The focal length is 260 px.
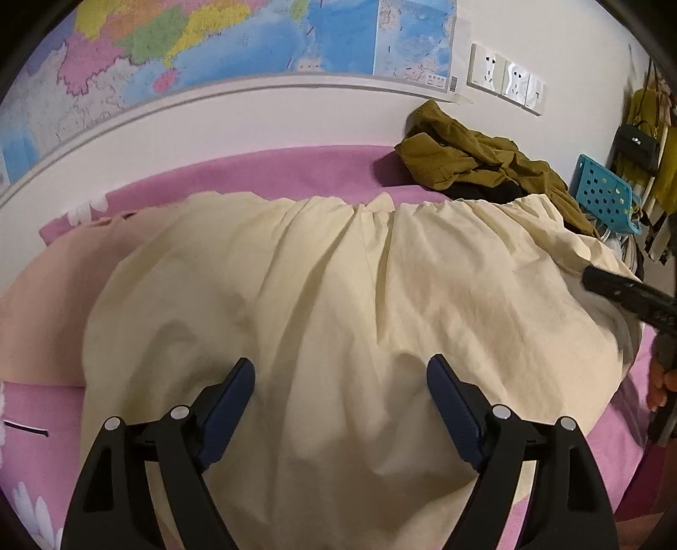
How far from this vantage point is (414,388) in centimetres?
11.2

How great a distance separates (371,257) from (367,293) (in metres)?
0.035

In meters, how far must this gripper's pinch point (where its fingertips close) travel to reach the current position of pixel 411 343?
0.039

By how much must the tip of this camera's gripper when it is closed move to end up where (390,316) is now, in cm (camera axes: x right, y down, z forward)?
(2.9, -2.0, 1.1)

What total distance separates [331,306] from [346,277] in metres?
0.023

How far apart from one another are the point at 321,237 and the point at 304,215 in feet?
0.078

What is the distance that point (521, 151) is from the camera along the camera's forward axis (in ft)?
1.412

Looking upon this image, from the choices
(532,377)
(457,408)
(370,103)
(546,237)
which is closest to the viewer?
(457,408)

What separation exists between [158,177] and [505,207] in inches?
17.93

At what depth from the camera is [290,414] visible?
0.317ft

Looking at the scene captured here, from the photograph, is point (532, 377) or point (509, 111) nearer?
point (532, 377)

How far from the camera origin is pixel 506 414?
6.5 centimetres

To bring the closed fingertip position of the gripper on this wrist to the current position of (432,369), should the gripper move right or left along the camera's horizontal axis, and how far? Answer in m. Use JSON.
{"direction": "right", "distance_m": 0.041}

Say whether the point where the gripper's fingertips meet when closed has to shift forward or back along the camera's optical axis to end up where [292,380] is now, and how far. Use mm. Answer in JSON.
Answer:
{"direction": "back", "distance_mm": 25}

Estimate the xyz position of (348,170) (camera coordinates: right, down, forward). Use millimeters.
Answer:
(15, -179, 360)

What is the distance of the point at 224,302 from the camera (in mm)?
123

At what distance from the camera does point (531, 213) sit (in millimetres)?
238

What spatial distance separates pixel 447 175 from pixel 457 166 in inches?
0.84

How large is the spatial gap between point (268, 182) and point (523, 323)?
338mm

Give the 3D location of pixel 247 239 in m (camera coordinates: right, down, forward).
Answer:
(-0.057, -0.032, 0.153)

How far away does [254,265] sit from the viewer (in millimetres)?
142

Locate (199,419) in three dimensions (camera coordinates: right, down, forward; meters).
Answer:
(-0.044, 0.041, 0.067)

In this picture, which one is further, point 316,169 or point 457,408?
point 316,169

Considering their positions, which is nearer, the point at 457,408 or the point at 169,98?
the point at 457,408

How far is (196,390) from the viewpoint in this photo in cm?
9.5

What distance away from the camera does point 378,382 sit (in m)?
0.113

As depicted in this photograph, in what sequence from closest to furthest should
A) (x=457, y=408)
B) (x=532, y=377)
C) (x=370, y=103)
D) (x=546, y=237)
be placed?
1. (x=457, y=408)
2. (x=532, y=377)
3. (x=546, y=237)
4. (x=370, y=103)
